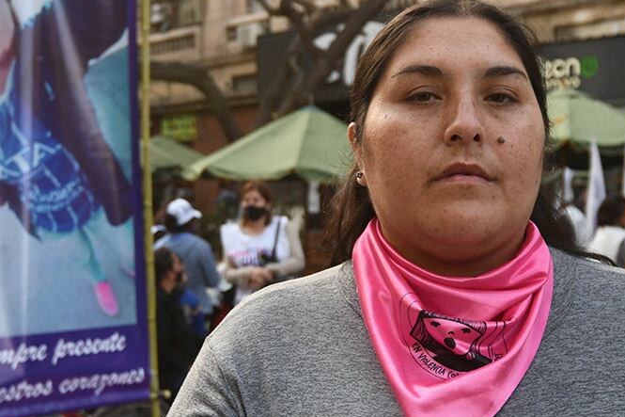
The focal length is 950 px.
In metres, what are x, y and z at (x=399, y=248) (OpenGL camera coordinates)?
(0.15, -0.07, -1.58)

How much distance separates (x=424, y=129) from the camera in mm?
1494

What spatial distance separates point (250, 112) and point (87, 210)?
59.5 ft

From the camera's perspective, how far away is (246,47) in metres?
22.4

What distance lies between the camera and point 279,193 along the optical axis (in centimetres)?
1924

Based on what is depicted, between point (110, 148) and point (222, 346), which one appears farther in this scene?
point (110, 148)

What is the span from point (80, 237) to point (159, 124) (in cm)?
2200

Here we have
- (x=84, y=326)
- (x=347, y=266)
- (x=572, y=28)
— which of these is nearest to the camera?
(x=347, y=266)

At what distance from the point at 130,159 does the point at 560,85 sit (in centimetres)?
1220

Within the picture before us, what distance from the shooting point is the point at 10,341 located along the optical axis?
415 centimetres

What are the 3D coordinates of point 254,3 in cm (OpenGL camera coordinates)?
(-143, 503, -2324)

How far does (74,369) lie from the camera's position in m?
4.31

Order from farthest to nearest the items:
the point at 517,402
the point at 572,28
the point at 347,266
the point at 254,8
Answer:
the point at 254,8, the point at 572,28, the point at 347,266, the point at 517,402

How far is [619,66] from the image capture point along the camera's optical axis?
15.4 metres

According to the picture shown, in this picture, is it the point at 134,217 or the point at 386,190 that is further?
the point at 134,217

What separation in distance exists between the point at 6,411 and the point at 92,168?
3.76ft

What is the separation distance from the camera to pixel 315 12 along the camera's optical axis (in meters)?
15.2

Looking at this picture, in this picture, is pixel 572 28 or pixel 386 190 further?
pixel 572 28

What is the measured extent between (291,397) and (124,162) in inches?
125

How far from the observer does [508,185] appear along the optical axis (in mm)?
1495

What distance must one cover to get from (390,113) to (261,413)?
52 centimetres

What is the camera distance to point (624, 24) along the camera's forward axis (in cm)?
1588

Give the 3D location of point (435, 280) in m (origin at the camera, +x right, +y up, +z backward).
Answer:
(0.19, -0.11, -1.49)
